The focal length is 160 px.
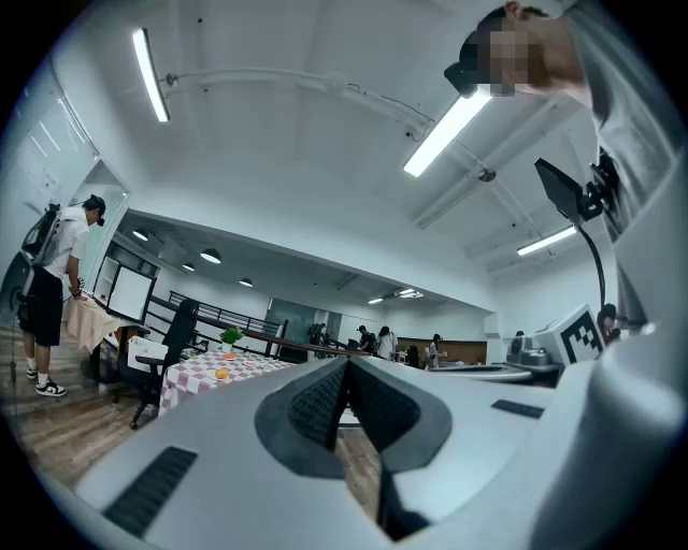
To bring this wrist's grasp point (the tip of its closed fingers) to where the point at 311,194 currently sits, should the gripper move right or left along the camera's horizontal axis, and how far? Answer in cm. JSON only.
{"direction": "left", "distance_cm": 56.5}

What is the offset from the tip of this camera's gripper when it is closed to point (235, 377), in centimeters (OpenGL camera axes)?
(-74.9, -63.6, -76.1)

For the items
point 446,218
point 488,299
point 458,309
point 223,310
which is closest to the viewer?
point 446,218

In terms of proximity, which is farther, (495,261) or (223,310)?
(223,310)

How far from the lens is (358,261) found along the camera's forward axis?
7.772 ft

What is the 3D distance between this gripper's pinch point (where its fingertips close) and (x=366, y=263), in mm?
2320

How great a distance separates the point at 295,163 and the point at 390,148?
168.3 cm

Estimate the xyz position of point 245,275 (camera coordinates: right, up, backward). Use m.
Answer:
(-4.275, 0.031, -6.329)

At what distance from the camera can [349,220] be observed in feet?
8.35

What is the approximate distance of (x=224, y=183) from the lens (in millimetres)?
2069

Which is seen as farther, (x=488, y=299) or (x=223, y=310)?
(x=223, y=310)

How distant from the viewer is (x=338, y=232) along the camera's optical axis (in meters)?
2.41

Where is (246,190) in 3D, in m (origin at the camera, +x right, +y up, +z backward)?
(-1.551, 1.353, -2.152)

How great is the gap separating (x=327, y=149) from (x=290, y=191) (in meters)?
0.89

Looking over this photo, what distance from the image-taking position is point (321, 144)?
2.09 m

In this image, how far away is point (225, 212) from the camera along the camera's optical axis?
6.432 ft

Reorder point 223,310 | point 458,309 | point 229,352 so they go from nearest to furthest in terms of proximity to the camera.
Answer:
1. point 229,352
2. point 458,309
3. point 223,310

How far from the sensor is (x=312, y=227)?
7.570 ft

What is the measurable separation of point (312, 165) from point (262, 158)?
932mm

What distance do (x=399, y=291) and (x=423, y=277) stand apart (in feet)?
9.78

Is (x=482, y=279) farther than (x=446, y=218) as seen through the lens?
Yes

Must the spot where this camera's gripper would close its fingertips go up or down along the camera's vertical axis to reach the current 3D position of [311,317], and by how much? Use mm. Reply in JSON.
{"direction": "down", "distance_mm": 1807}

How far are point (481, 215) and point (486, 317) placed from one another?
2635mm

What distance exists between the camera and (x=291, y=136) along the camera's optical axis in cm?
199.3

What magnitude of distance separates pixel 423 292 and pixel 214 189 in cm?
392.9

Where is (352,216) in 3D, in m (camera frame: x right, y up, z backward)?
(0.113, 0.992, -2.582)

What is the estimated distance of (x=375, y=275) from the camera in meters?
2.42
